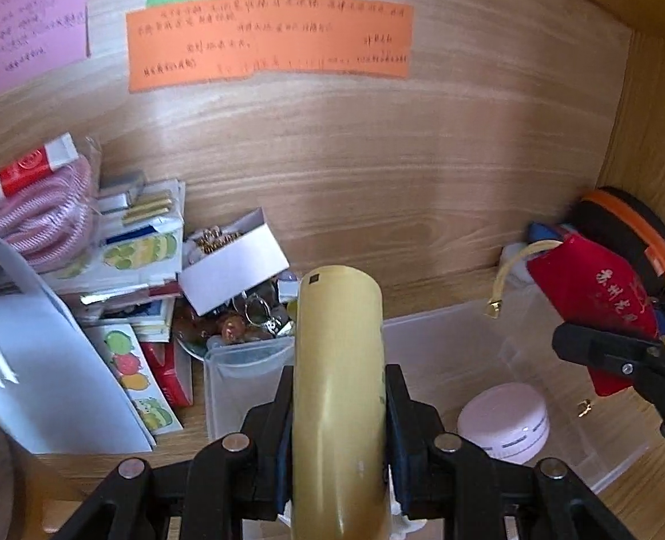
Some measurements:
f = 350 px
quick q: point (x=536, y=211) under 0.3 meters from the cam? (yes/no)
No

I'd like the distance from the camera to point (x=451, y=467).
The depth is 6.5 centimeters.

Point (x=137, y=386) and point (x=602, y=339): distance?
Somewhere around 25.1 centimeters.

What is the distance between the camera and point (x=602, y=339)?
The camera is 11.1 centimeters from point (x=602, y=339).

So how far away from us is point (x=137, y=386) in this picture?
About 18.9 centimeters.

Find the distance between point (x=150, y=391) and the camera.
Roughly 19.5 centimeters.

